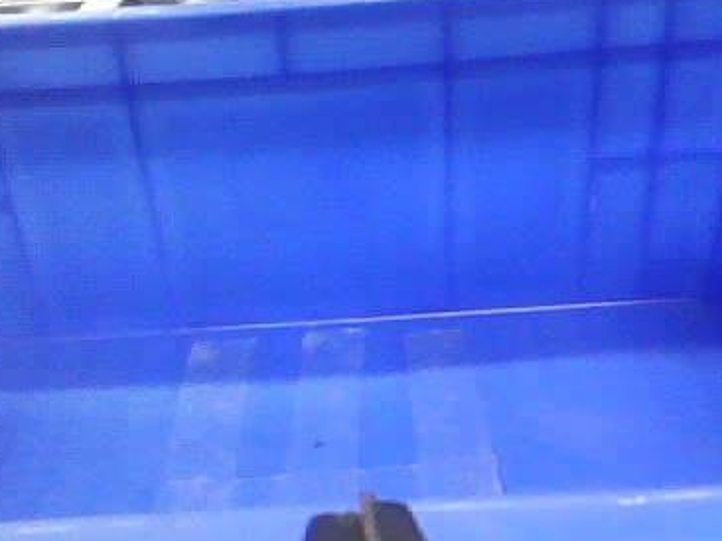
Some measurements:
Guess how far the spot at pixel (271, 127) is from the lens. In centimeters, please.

~41.6cm.

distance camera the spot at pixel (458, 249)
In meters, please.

~0.445m.

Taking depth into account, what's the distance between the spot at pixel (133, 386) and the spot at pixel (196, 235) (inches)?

~2.9in.

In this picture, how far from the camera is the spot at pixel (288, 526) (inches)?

~5.6in.

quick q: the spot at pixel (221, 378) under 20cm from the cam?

No.

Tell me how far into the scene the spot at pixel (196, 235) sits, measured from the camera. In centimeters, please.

~44.0cm.

